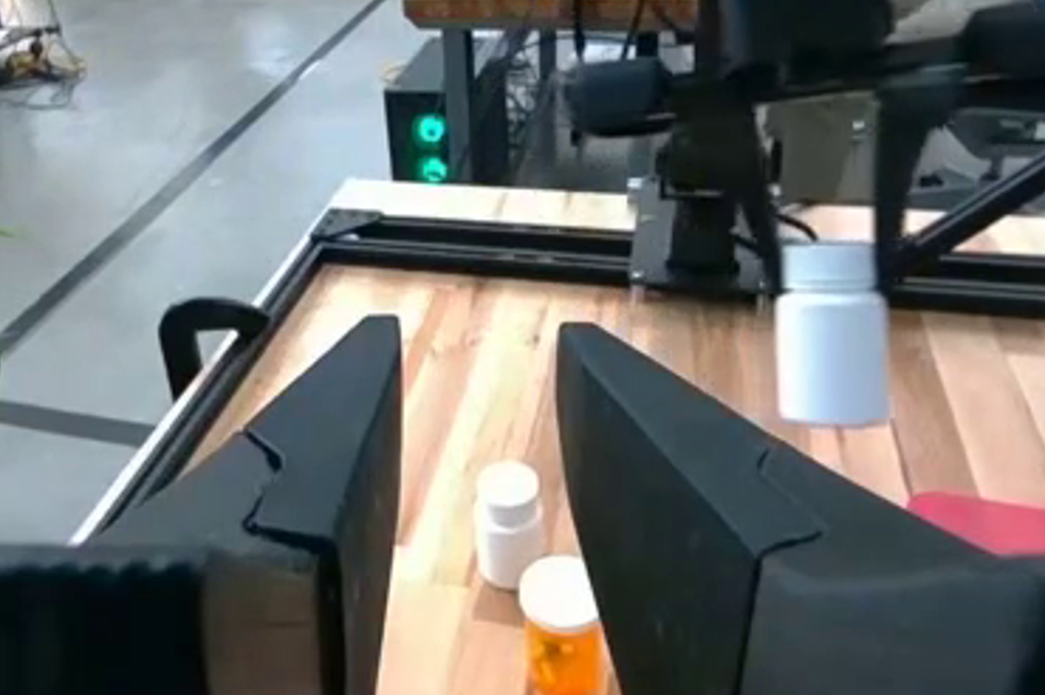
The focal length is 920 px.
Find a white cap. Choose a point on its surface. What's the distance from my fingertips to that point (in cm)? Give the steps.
Where the fingertips would meet: at (492, 371), depth ≈ 11.0 cm
White cap: at (554, 583), depth ≈ 48.2 cm
Forward = object depth − fingertip depth = 48.2 − 11.0 = 37.2 cm
Right of the fingertips ≈ 6.8 cm
Down from the fingertips ≈ 17.7 cm
Straight-line distance = √(forward² + right² + down²) = √(37.2² + 6.8² + 17.7²) = 41.8 cm
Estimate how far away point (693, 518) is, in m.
0.07
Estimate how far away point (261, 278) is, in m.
2.64
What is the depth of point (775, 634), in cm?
5.6
